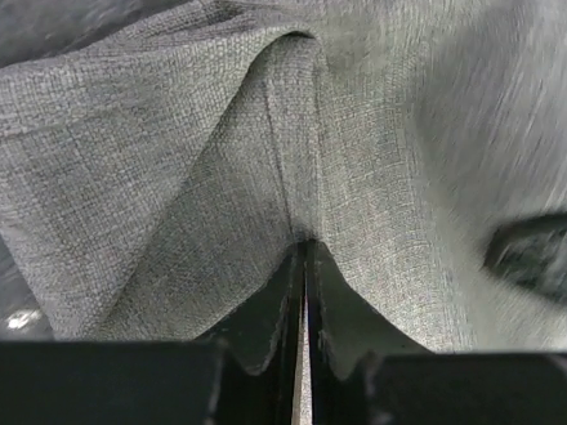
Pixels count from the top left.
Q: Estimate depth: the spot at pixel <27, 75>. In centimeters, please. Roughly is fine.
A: 10 cm
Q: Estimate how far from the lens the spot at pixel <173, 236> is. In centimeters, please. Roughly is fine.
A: 13 cm
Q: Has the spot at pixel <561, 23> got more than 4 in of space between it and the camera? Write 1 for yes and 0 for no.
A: 1
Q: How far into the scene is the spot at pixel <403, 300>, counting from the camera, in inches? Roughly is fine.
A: 7 in
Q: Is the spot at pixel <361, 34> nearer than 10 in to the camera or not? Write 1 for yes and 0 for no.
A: 1
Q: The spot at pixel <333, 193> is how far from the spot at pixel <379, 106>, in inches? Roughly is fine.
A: 1 in
